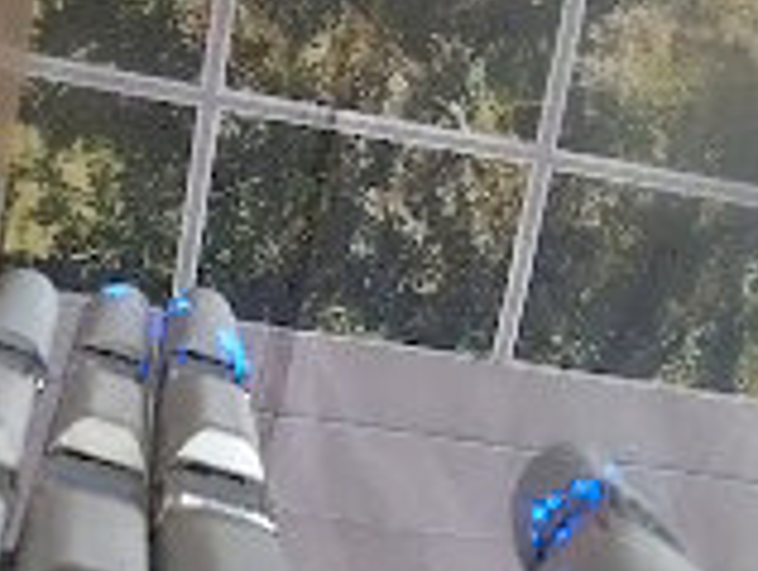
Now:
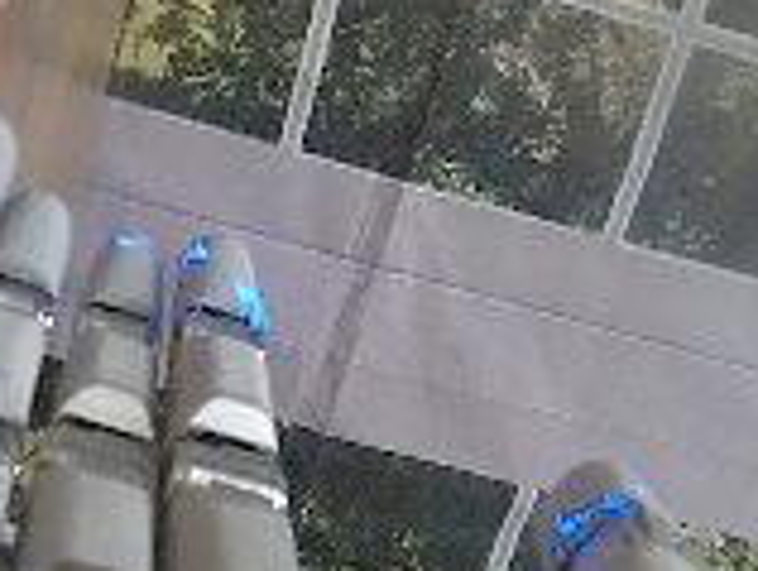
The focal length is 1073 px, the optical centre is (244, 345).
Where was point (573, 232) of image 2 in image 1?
[463, 358]
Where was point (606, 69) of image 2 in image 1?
[473, 202]
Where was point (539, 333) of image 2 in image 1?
[444, 459]
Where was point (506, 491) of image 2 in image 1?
out of view
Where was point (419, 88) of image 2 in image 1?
[299, 239]
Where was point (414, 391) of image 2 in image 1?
[329, 529]
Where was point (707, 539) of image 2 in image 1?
out of view
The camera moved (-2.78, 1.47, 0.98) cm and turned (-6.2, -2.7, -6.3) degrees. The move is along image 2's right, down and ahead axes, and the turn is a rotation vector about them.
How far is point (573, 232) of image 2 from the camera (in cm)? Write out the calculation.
In image 1: (463, 358)
Lens distortion: small, but non-square pixels can throw off triangulation
Depth ≈ 62.7 cm
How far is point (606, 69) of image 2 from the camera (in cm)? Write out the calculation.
In image 1: (473, 202)
Lens distortion: small, but non-square pixels can throw off triangulation
Depth ≈ 59.9 cm
